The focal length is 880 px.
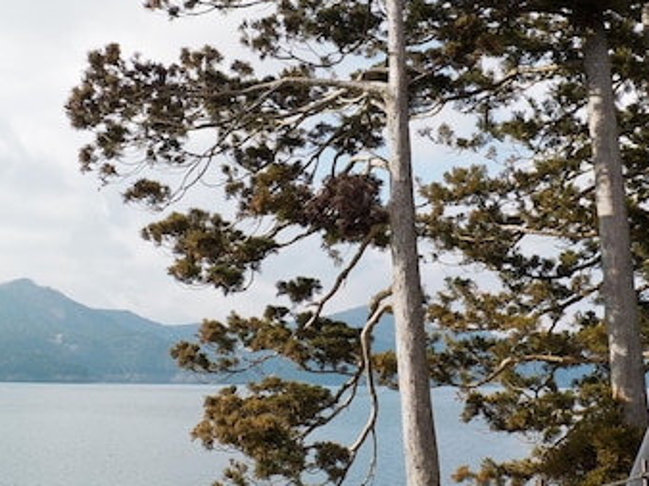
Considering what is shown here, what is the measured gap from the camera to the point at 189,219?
1427 cm

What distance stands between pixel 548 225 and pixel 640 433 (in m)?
4.64

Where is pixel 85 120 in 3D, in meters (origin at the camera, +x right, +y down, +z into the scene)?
(-4.13, -2.12, 14.88)

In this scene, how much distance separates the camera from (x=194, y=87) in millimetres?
14913

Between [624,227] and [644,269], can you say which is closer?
[624,227]

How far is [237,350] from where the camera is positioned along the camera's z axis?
14.6 m

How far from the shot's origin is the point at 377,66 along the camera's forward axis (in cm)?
1479

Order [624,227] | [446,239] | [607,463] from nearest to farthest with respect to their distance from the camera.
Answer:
[607,463] < [624,227] < [446,239]

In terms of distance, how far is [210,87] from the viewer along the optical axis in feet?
49.0

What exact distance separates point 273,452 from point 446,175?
20.3 ft

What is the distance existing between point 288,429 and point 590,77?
719cm

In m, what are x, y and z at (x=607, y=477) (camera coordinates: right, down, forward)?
(3.50, 2.88, 11.22)

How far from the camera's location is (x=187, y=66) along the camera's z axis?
14.9 m

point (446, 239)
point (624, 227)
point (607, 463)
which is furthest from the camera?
point (446, 239)

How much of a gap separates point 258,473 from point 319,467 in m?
1.04

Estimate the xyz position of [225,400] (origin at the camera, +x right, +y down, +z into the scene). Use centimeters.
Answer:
(-152, 240, 1359)

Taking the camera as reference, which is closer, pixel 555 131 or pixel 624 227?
pixel 624 227

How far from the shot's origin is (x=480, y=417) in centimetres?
1598

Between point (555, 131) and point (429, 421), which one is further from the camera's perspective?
point (555, 131)

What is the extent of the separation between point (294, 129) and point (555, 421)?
659 cm

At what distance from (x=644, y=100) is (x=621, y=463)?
7.62 m

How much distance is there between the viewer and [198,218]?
46.9 ft

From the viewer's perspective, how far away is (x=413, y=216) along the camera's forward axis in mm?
13430
